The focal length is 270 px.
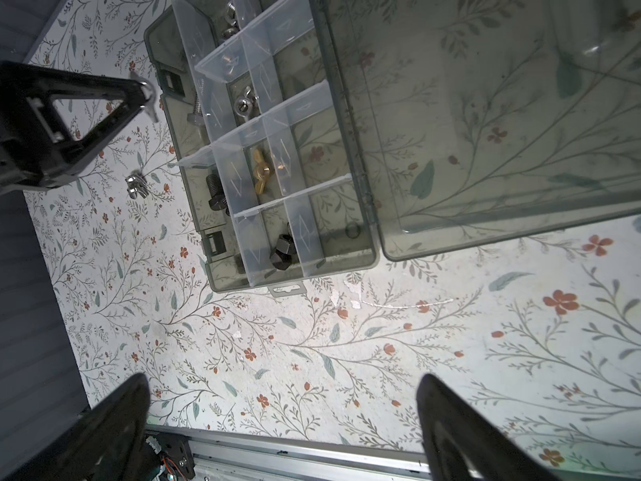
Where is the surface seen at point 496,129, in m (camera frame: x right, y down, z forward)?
(0.137, -0.083, 0.234)

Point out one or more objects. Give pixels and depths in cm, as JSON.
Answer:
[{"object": "flipped-out lid", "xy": [496, 104], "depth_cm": 23.2}, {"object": "brass wing nut", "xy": [261, 170], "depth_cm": 29.5}]

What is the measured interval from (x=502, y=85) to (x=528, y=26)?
0.124 feet

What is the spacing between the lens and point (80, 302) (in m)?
0.51

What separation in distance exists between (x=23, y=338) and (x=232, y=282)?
0.64 meters

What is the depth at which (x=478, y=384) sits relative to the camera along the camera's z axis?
0.898 feet

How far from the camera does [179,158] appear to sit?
29.3 centimetres

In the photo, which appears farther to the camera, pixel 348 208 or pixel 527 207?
pixel 348 208

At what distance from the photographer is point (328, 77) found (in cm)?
22.1

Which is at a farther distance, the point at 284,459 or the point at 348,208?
the point at 284,459

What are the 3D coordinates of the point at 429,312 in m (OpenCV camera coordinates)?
(0.102, 0.065, 0.277)

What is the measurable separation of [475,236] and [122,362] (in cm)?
61.7

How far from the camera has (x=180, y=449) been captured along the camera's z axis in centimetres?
45.0

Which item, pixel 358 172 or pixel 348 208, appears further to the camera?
pixel 348 208

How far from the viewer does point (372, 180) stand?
10.73 inches

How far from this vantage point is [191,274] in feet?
1.26

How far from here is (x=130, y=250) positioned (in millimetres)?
425

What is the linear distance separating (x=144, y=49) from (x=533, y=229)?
49.2 cm
